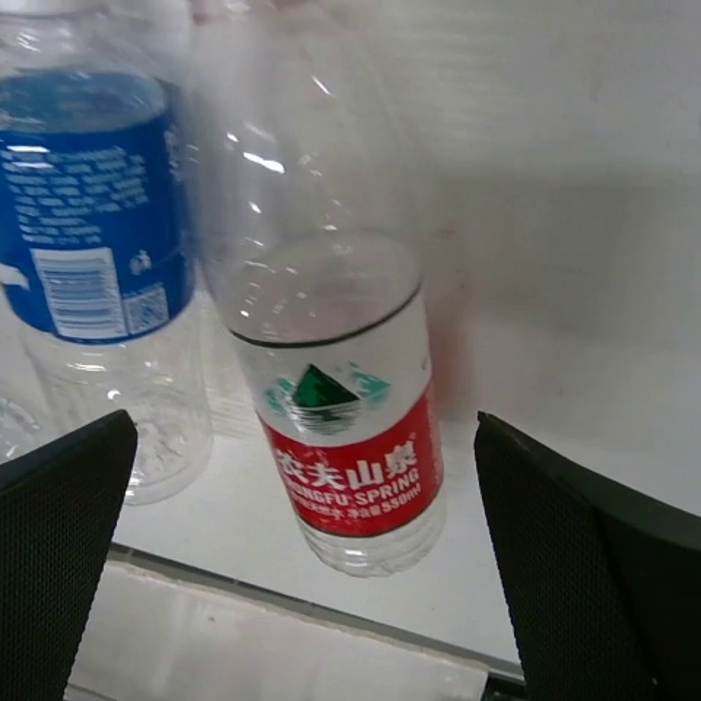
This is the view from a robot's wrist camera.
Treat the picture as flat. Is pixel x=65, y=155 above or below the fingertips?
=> In the picture, pixel x=65, y=155 is above the fingertips.
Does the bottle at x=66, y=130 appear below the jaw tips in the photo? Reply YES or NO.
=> NO.
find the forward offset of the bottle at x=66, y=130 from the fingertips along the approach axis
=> The forward offset of the bottle at x=66, y=130 from the gripper's fingertips along the approach axis is 0.056 m.
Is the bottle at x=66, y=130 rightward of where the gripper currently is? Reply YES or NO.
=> NO
